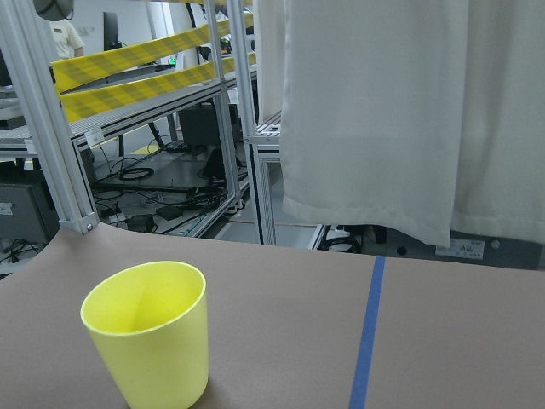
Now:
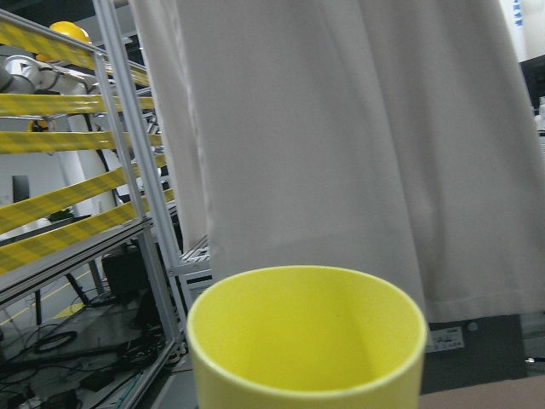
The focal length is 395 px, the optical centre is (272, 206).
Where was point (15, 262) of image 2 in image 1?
[117, 102]
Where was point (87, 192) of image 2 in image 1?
[175, 47]
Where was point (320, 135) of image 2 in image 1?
[402, 43]
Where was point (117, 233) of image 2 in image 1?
[198, 90]
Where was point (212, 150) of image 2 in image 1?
[299, 39]
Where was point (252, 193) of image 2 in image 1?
[326, 86]
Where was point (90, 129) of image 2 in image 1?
out of view
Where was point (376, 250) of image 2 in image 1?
[424, 160]
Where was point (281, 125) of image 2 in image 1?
[368, 25]
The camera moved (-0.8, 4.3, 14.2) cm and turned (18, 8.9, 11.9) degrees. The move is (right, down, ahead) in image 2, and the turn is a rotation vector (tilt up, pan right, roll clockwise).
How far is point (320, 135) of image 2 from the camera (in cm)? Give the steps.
Match in image 1: (402, 43)
Lens distortion: small
Corrected for the turn = (402, 43) rotated by (-18, -8.9, -11.9) degrees = (309, 163)
Disparity in y = 163 - 135 = 28 px
Pixels from centre = 163 - 206 = -43 px
Depth = (focal length × move down - pixels from centre × move ahead) / disparity = (395 × 4.3 - (-43) × 14.2) / 28 = (1698.5 - (-610.6)) / 28 = 2309.1 / 28 = 82.5 cm
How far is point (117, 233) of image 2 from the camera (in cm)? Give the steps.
Match in image 1: (198, 90)
Lens distortion: small
Corrected for the turn = (198, 90) rotated by (-18, -8.9, -11.9) degrees = (126, 239)
Disparity in x = 126 - 117 = 9 px, too small to triangulate
Estimated depth ≈ 181.7 cm
